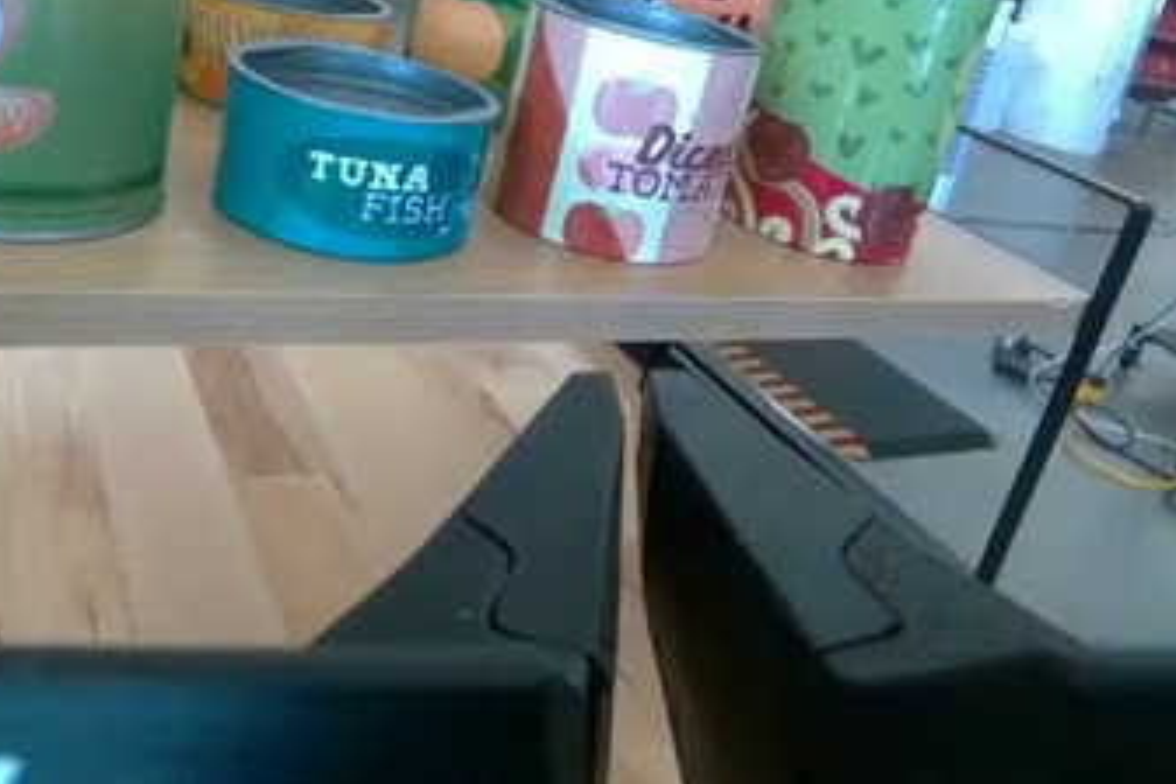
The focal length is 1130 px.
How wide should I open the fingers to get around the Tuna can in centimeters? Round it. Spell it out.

seven centimetres

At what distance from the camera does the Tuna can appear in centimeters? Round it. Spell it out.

twenty-six centimetres

